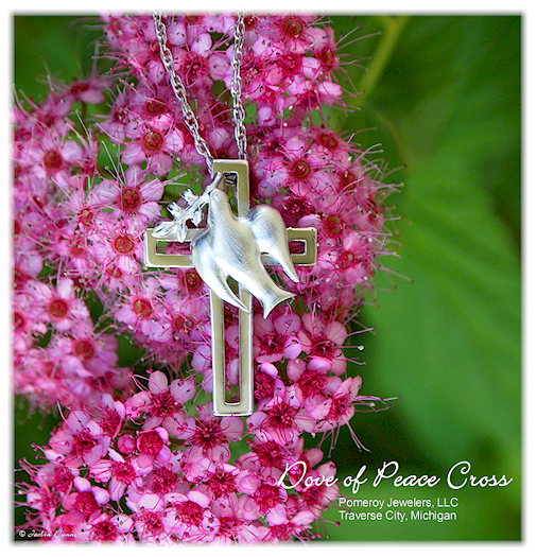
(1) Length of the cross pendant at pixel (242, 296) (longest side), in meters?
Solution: 0.029 meters
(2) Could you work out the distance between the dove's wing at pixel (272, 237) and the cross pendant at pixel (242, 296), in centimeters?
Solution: 0.8 centimeters
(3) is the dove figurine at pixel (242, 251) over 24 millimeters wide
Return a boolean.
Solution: False
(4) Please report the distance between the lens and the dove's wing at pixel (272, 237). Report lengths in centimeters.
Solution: 6.5 centimeters
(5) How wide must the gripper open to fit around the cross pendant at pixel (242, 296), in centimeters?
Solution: 1.9 centimeters
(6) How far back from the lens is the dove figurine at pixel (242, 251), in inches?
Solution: 2.6 inches
